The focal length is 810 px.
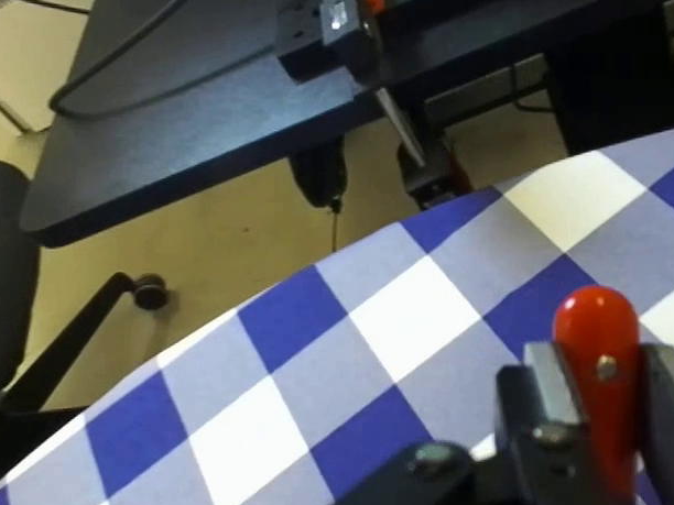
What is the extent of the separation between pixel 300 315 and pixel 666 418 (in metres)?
0.22

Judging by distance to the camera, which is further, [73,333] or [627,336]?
[73,333]

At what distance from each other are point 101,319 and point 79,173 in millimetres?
1026

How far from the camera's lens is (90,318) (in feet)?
4.62

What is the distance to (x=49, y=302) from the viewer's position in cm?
168.1

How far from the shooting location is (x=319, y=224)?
4.816ft

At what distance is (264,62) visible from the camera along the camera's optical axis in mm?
427

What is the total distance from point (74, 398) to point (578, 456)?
147.6 centimetres

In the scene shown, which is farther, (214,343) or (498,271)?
(214,343)

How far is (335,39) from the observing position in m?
0.32

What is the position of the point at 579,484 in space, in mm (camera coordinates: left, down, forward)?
(-33, 32, 105)

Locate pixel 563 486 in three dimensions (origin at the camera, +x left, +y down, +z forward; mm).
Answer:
(-31, 32, 105)

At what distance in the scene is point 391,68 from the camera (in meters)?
0.37

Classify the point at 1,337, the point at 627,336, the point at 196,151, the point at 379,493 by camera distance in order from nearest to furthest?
the point at 379,493, the point at 627,336, the point at 196,151, the point at 1,337

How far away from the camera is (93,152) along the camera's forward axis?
0.45 m

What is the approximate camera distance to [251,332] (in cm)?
35.1

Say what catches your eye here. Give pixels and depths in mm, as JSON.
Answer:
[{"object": "black platform", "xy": [209, 131], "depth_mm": 408}]

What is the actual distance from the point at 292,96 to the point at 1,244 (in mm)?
725
